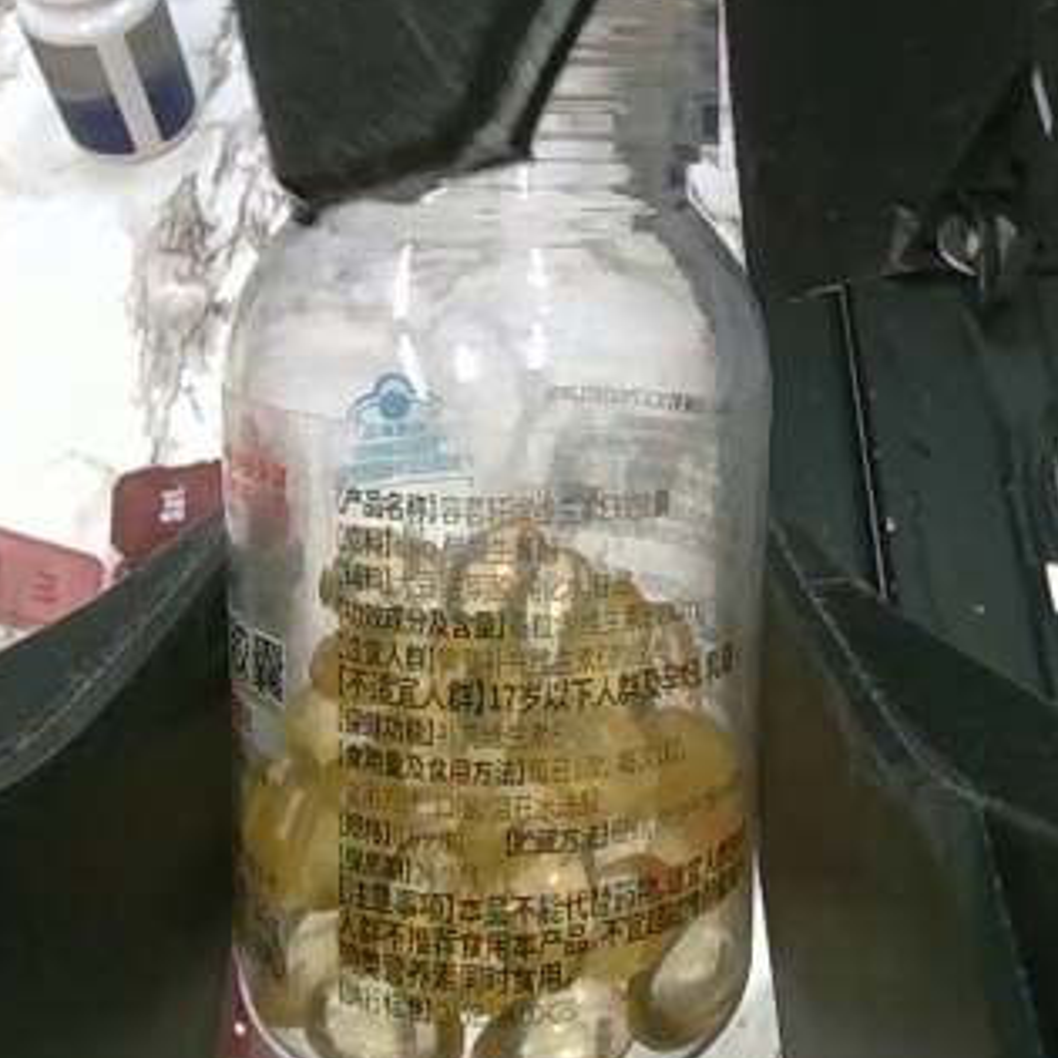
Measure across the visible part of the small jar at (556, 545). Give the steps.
Physical size: about 4.5 cm
Endpoints: (233, 545), (760, 545)
Size in pixels = 760 - 233 = 527 px
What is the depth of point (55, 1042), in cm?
8.2
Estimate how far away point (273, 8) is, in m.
0.072
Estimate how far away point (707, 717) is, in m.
0.109
